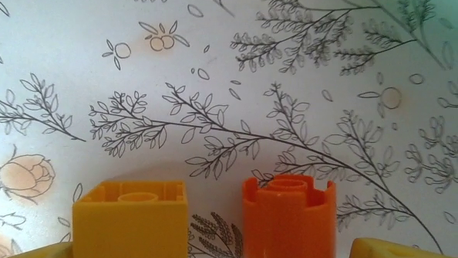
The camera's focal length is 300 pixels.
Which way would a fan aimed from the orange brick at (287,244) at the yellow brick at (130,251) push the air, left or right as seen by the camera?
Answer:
left
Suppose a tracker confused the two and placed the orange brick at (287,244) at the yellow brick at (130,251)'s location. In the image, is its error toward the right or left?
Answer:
left
